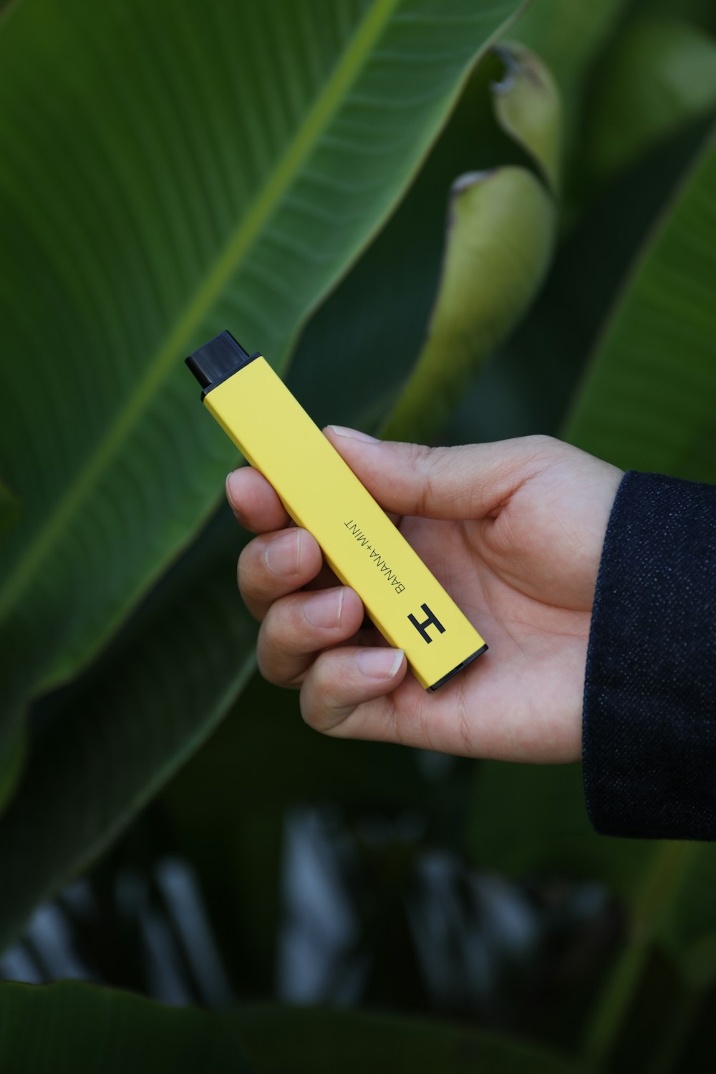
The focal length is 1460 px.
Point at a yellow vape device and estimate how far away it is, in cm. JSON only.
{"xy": [335, 509], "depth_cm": 37.6}
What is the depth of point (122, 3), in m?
0.402
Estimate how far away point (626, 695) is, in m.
0.357
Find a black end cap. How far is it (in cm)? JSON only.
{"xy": [217, 360], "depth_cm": 37.2}
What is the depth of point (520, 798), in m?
0.510
